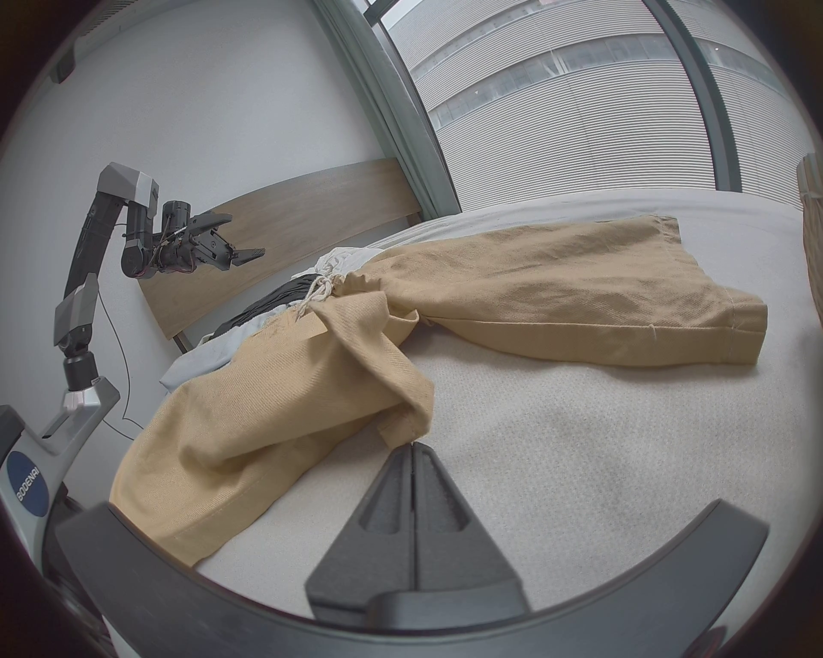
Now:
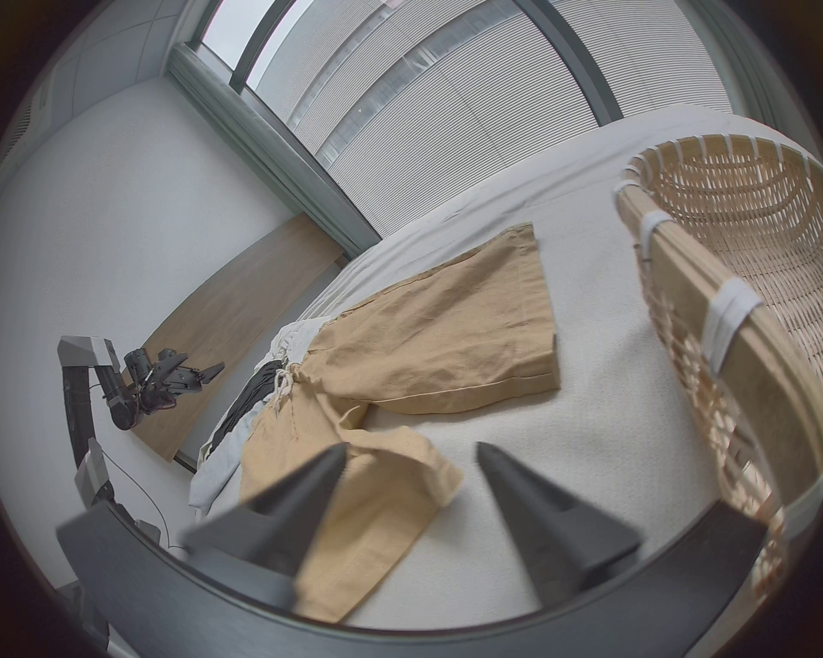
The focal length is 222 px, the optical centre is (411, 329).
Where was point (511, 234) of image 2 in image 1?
[654, 218]
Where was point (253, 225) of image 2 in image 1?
[342, 151]
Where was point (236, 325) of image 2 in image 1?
[289, 236]
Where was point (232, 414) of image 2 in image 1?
[248, 311]
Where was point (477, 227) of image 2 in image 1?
[597, 213]
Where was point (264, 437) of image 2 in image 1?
[270, 337]
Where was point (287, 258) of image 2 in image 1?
[364, 194]
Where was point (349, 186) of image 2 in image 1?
[450, 150]
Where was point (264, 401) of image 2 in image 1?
[288, 305]
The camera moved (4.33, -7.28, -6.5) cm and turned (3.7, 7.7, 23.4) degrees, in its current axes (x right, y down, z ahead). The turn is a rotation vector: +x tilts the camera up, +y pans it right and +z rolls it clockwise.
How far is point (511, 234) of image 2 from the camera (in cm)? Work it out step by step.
Match in image 1: (654, 218)
Lens distortion: too large to triangulate
Depth by eye ≈ 24.0 cm
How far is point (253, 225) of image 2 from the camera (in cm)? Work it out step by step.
Match in image 1: (342, 151)
Lens distortion: too large to triangulate
Depth by eye ≈ 106.3 cm
